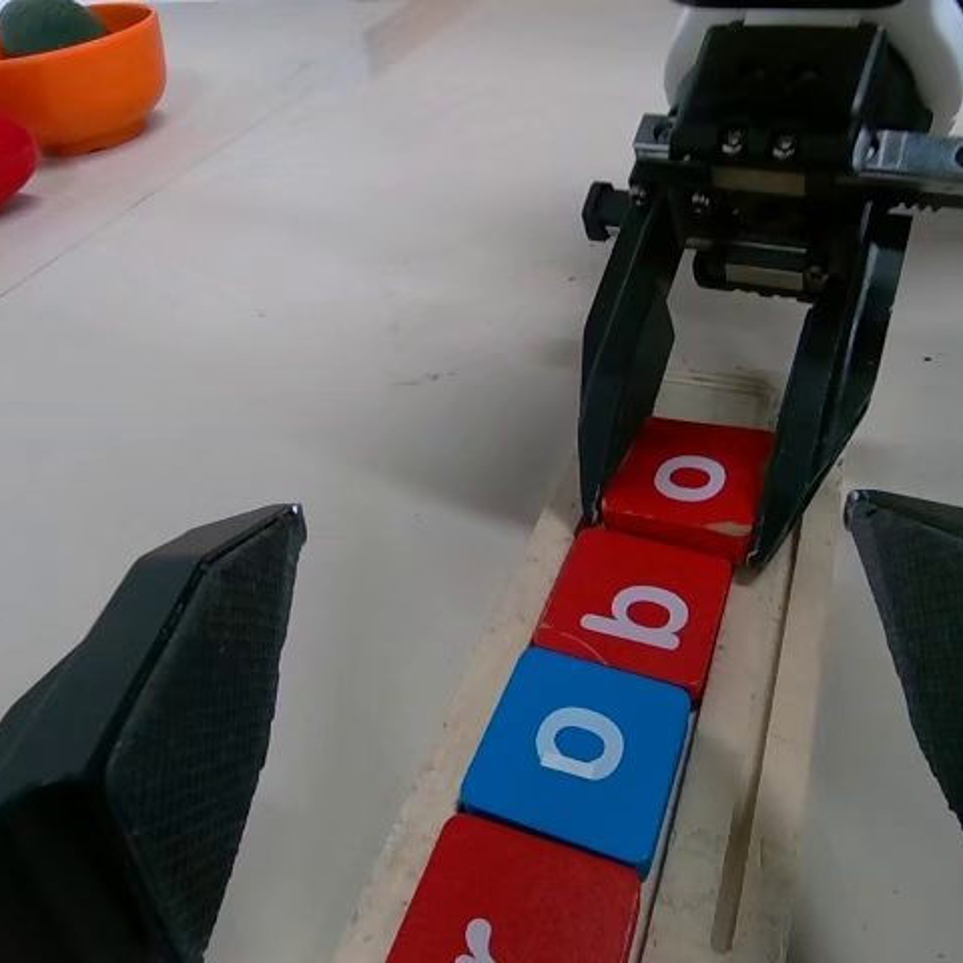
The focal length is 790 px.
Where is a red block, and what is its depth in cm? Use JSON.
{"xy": [504, 893], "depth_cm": 10.9}
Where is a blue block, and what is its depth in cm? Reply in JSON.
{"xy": [584, 737], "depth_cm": 12.5}
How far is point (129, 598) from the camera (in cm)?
7.2
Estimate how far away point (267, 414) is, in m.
0.217
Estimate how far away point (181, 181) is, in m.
0.360
